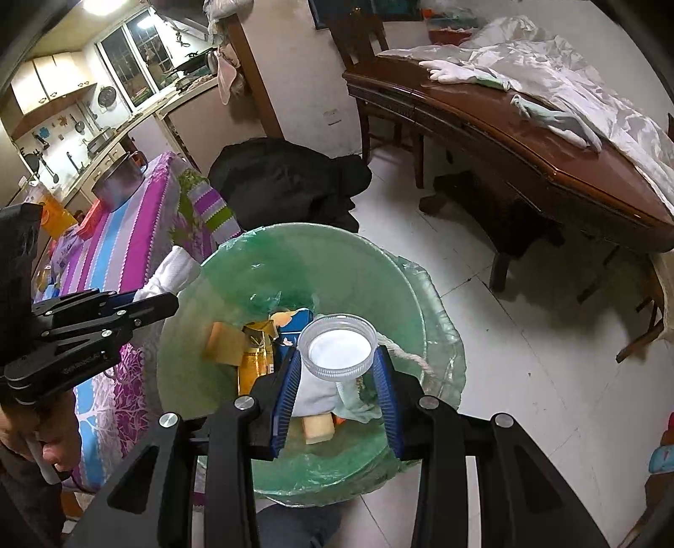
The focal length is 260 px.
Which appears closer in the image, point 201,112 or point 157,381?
point 157,381

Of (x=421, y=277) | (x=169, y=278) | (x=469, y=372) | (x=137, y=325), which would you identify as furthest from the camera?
(x=469, y=372)

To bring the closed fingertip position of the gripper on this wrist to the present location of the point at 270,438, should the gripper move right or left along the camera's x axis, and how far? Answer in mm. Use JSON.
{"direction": "left", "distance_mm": 22}

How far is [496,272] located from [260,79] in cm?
139.8

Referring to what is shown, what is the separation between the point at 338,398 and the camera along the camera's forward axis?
0.824 feet

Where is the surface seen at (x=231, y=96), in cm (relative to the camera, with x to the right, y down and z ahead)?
(-57.0, -103.9, 104.1)

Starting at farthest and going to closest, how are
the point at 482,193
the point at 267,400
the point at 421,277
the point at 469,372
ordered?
the point at 482,193 > the point at 469,372 > the point at 421,277 > the point at 267,400

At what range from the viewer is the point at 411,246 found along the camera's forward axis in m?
1.090

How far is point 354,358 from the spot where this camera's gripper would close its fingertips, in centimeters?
0.8

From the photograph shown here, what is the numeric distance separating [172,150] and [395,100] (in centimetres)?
295.6

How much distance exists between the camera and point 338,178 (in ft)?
4.422

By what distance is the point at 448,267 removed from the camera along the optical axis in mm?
991

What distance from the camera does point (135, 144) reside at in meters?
1.915

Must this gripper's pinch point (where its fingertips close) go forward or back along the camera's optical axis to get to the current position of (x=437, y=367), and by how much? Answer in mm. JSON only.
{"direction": "forward", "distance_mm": 35}

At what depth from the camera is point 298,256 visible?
28.0 centimetres

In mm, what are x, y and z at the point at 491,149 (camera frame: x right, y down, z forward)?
(226, -201, 289)

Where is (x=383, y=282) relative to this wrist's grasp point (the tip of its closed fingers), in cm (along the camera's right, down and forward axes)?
(4.0, -4.1, 9.2)

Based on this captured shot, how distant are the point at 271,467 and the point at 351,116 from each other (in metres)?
1.658

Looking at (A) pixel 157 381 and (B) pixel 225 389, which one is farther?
(B) pixel 225 389

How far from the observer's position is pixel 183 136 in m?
1.197

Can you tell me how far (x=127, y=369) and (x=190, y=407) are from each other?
9.7 cm

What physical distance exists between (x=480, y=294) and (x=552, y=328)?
34.9 cm

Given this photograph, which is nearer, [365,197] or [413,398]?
[413,398]

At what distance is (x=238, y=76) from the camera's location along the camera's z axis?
3.005 ft

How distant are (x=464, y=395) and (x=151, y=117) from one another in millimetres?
3449

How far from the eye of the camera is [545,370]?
0.677 m

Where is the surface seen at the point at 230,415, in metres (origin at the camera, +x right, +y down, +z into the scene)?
(-0.035, 0.042, 0.073)
